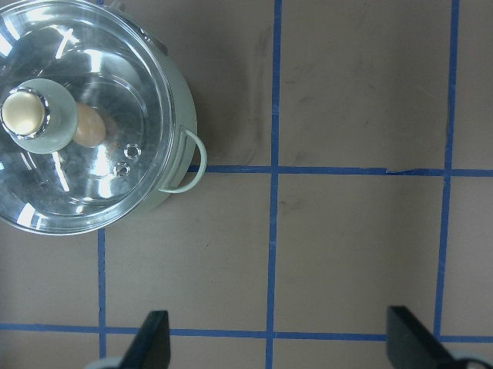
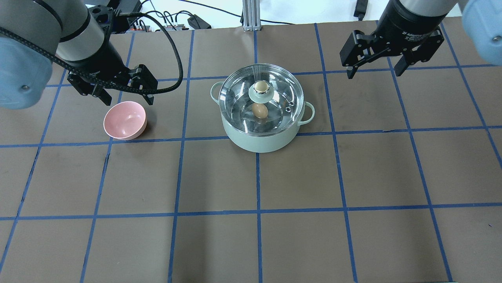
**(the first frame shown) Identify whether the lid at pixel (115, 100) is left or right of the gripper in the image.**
Left

